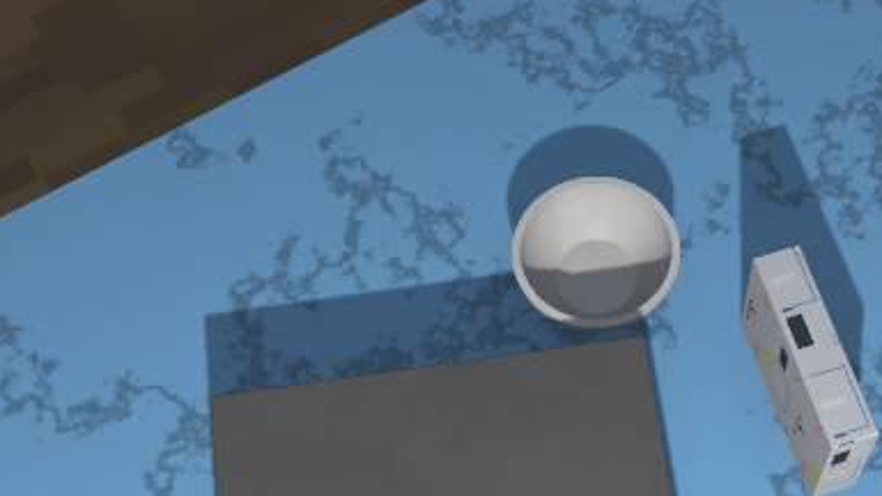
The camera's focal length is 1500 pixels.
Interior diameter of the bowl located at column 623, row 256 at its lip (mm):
81
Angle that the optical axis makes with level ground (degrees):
62
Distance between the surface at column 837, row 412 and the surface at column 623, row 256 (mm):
176
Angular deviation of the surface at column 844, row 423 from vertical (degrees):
90
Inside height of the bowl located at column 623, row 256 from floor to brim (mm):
32
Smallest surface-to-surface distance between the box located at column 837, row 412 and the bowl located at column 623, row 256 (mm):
39
